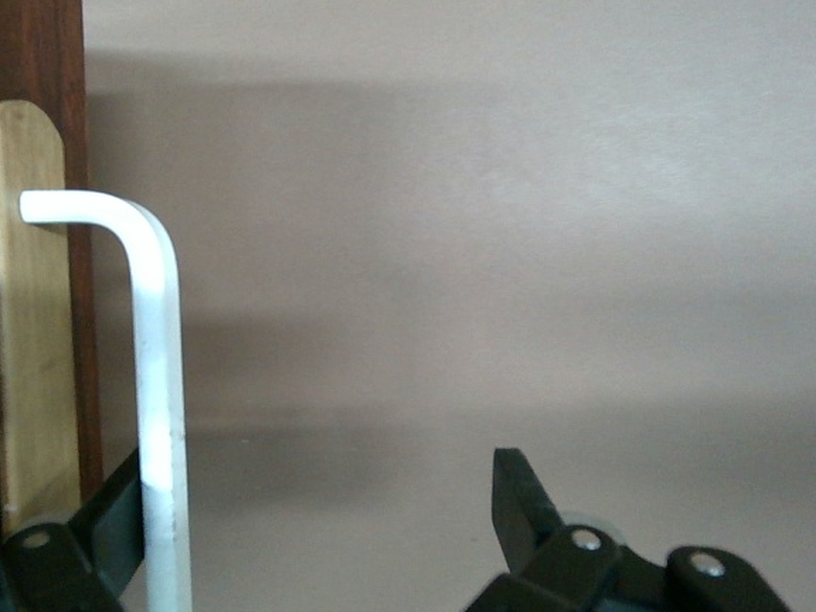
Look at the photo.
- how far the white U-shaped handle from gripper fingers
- 9.2 cm
